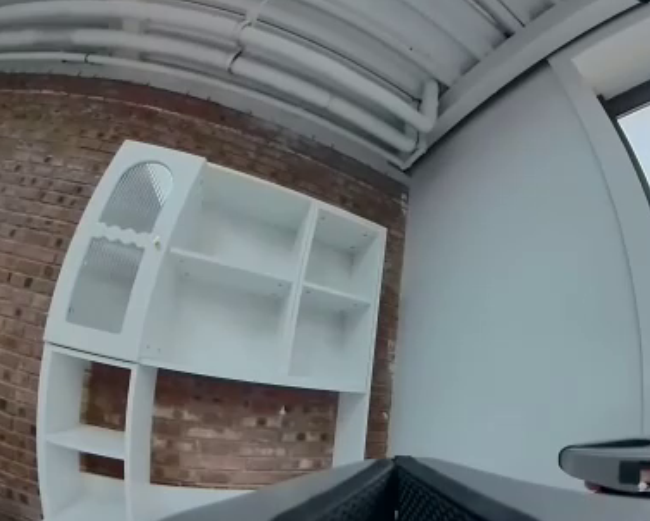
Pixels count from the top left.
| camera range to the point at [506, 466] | 477mm |
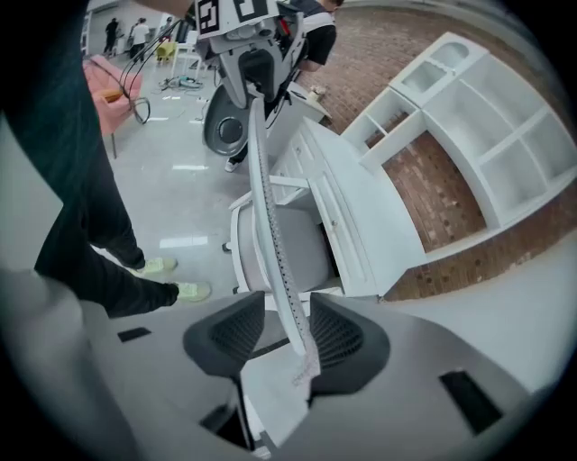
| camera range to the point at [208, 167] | 1120mm |
